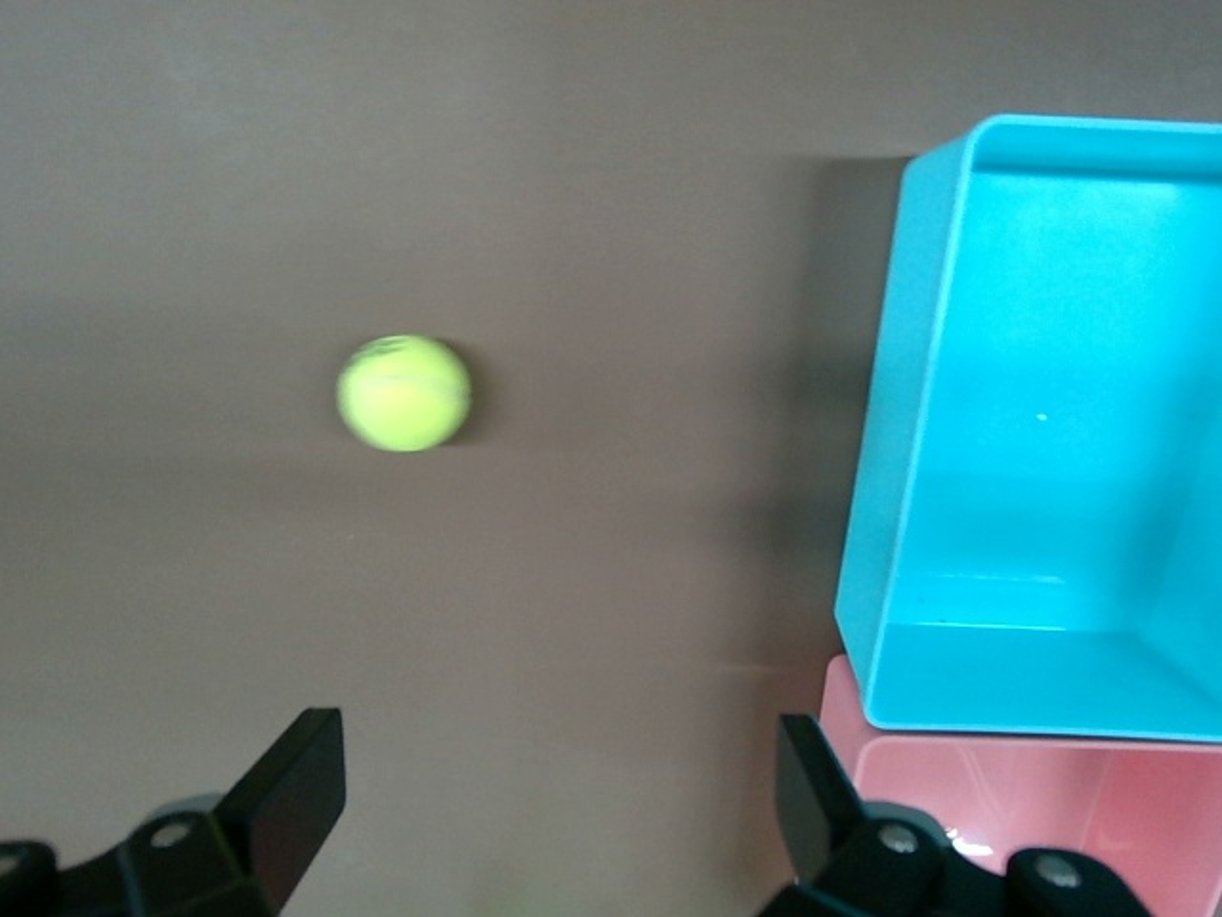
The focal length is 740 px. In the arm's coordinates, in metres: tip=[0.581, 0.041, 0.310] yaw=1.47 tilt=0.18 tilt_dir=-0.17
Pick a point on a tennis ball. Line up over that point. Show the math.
Tennis ball: pixel (401, 392)
Going straight down, the gripper lands at: (599, 413)
Gap right in the picture: about -0.107 m
Gap up in the picture: about 0.023 m
Picture right, in the arm's axes = (cos(yaw), sin(yaw)) = (cos(1.47), sin(1.47)) = (0.101, 0.995)
Picture up, in the arm's axes = (-sin(yaw), cos(yaw)) = (-0.995, 0.101)
Move = gap right * picture right + gap up * picture up = -0.107 * (0.101, 0.995) + 0.023 * (-0.995, 0.101) = (-0.034, -0.104) m
Target = tip + move = (0.581, 0.041) + (-0.034, -0.104) = (0.547, -0.063) m
Length of the move = sqrt((-0.034)^2 + (-0.104)^2) = 0.109 m
Already lined up (within 0.02 m)? 0.109 >= 0.02, so no
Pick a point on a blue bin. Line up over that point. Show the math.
Blue bin: pixel (898, 438)
Going straight down, the gripper lands at: (599, 413)
Gap right in the picture: about 0.160 m
Gap up in the picture: about 0.002 m
Picture right, in the arm's axes = (cos(yaw), sin(yaw)) = (cos(1.47), sin(1.47)) = (0.101, 0.995)
Picture up, in the arm's axes = (-sin(yaw), cos(yaw)) = (-0.995, 0.101)
Move = gap right * picture right + gap up * picture up = 0.160 * (0.101, 0.995) + 0.002 * (-0.995, 0.101) = (0.014, 0.159) m
Target = tip + move = (0.581, 0.041) + (0.014, 0.159) = (0.595, 0.200) m
Length of the move = sqrt(0.014^2 + 0.159^2) = 0.160 m
Already lined up (within 0.02 m)? 0.160 >= 0.02, so no
